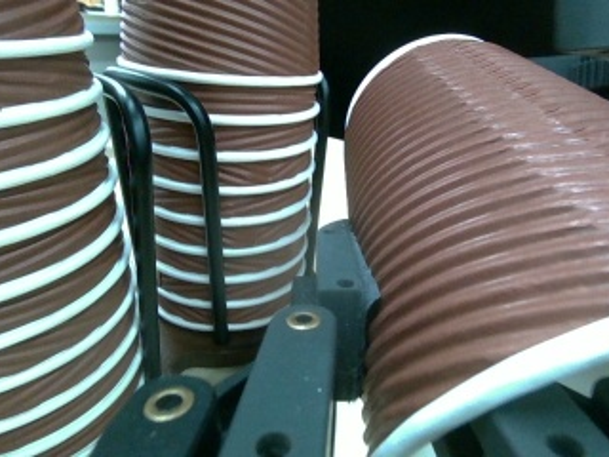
Where along the depth axis is point (204, 149), counting from the camera?
~6 inches
What's nearer the camera in this picture, point (202, 328) or point (94, 107)?
Point (94, 107)
Next, the distance between point (94, 107) and point (267, 31).
~3 inches
Please report the distance between the lens and point (27, 147).
~4 inches
Range to point (113, 109)?
~6 inches
